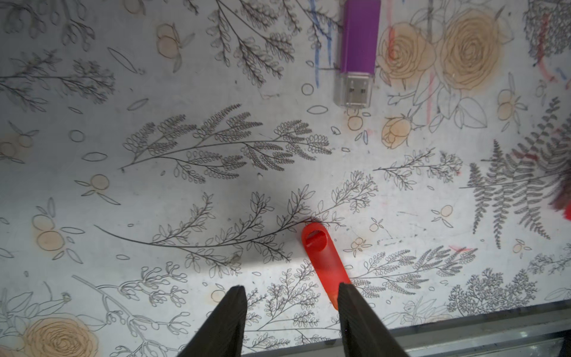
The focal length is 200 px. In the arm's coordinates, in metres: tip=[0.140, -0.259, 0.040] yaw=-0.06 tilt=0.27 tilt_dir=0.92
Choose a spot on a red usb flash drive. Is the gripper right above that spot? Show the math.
Red usb flash drive: at (316, 238)
Going straight down, the gripper lands at: (281, 255)
Gap right in the picture ≈ 0.019 m
Gap up in the picture ≈ 0.012 m
Picture right, in the arm's axes = (cos(yaw), sin(yaw)) = (cos(-0.06), sin(-0.06)) = (0.998, -0.060)
Picture up, in the arm's axes = (-sin(yaw), cos(yaw)) = (0.060, 0.998)
Move = gap right * picture right + gap up * picture up = 0.019 * (0.998, -0.060) + 0.012 * (0.060, 0.998) = (0.020, 0.011) m
Target = tip + move = (0.140, -0.259) + (0.020, 0.011) = (0.160, -0.248) m
Length of the move = sqrt(0.020^2 + 0.011^2) = 0.023 m
Lined up (within 0.02 m)? 0.023 >= 0.02, so no
